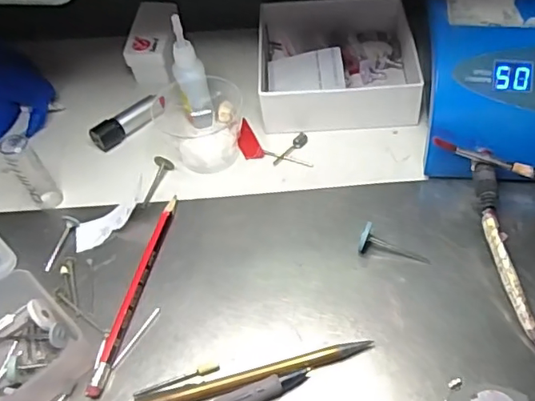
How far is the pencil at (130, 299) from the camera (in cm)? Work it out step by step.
Edge pixels: (169, 200), (90, 398)
Real size parallel to the image plane: about 13.6 cm
Apparent size = sqrt((169 - 90)^2 + (398 - 200)^2) = 213 px
Focal length: about 530 px
Depth = focal length * real size / apparent size = 530 * 13.6 / 213 = 33.8 cm
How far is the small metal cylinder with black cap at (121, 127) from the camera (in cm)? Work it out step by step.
Edge pixels: (93, 143), (162, 100)
Real size parallel to the image plane: about 6.6 cm
Apparent size = sqrt((162 - 93)^2 + (143 - 100)^2) = 81 px
Depth = focal length * real size / apparent size = 530 * 6.6 / 81 = 43.2 cm
